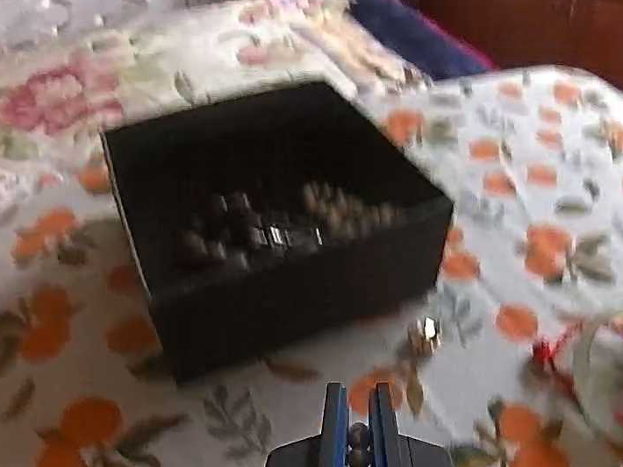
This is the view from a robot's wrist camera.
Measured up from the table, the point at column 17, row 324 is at 0.0 cm.
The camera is 19.0 cm above the table.
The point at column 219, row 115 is 4.8 cm above the table.
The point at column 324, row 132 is 2.9 cm above the table.
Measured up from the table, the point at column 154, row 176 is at 2.7 cm.
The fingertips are 7.3 cm off the table.
